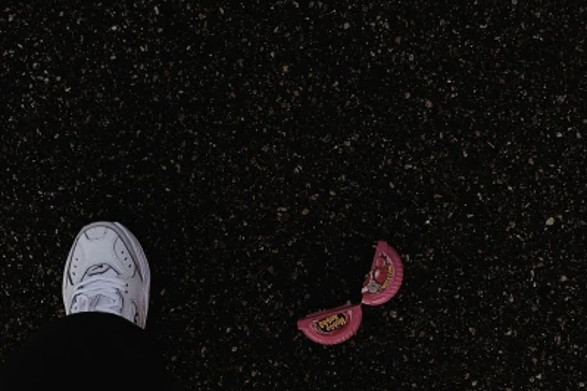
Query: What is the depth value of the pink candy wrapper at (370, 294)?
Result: About 1067 millimetres.
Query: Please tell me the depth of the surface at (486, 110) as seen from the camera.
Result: About 1075 millimetres.
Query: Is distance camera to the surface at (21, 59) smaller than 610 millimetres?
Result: Nope.
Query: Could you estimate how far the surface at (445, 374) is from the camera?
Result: About 1095 millimetres.
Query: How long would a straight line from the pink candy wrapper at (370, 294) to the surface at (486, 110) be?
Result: About 261 millimetres.
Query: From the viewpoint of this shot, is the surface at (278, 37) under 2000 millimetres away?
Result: Yep.
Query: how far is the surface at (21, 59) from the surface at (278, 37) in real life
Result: About 316 millimetres.
